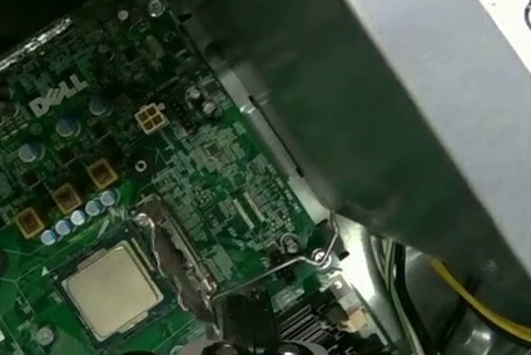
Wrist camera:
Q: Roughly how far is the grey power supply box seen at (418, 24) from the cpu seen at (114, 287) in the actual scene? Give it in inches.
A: Estimated: 7 inches.
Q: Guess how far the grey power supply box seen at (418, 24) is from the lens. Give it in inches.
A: Roughly 3 inches from the viewpoint.
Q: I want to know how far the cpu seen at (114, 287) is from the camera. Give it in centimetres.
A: Depth: 21 centimetres.
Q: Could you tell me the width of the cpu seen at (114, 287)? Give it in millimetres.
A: Something like 33 millimetres.
